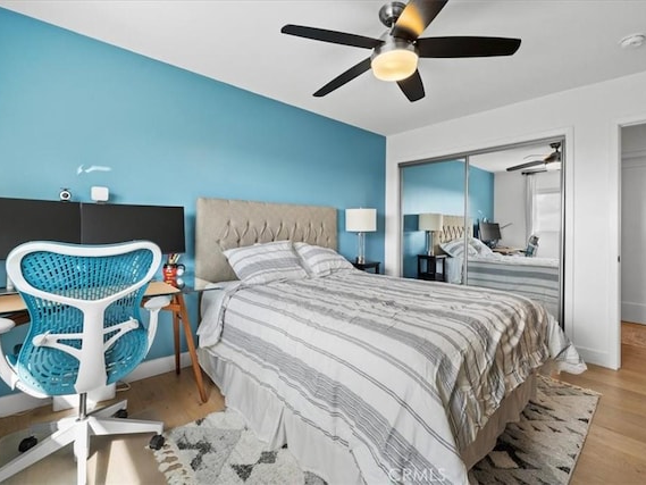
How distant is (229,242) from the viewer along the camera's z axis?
9.69ft

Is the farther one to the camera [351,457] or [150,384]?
[150,384]

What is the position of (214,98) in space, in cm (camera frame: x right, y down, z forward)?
(-101, -134, 293)

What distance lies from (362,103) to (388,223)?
182cm

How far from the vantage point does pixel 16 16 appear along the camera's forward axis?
2.09 m

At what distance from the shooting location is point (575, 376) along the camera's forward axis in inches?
101

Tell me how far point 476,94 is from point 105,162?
11.1ft

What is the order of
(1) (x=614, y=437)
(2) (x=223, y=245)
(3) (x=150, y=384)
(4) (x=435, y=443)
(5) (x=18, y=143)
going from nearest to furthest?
(4) (x=435, y=443) → (1) (x=614, y=437) → (5) (x=18, y=143) → (3) (x=150, y=384) → (2) (x=223, y=245)

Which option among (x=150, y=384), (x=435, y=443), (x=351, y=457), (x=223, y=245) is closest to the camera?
(x=435, y=443)

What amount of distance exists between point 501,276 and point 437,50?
2.68 meters

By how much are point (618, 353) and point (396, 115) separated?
10.6ft

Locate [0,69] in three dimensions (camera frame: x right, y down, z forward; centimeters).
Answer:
(-204, -109, 204)

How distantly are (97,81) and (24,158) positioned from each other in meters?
0.75

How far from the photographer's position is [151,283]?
222cm

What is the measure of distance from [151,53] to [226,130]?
783 mm

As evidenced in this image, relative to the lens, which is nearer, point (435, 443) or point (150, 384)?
point (435, 443)

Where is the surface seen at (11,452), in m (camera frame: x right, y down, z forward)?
(-1.64, 1.11, 1.70)

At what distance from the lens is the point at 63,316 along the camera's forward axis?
4.56ft

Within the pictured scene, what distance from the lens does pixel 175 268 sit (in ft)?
7.96

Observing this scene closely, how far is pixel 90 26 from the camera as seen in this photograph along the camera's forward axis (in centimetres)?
221

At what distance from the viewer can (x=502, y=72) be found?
2.67m

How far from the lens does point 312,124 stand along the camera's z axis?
145 inches

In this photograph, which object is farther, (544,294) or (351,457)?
(544,294)
